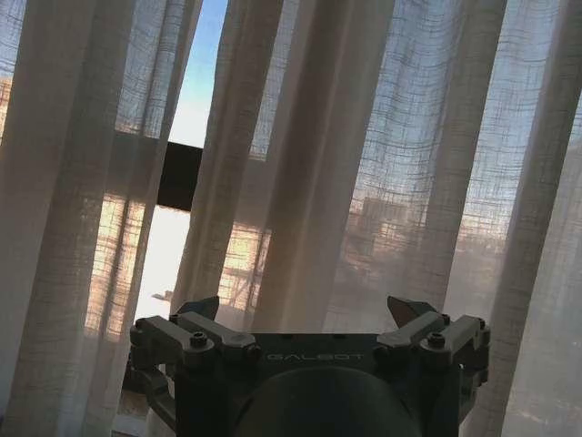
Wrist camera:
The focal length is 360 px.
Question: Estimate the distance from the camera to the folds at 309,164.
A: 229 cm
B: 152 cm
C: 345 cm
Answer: C

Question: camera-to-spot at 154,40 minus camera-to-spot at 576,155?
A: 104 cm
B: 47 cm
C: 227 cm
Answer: B

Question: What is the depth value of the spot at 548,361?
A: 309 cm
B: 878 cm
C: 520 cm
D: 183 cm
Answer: A

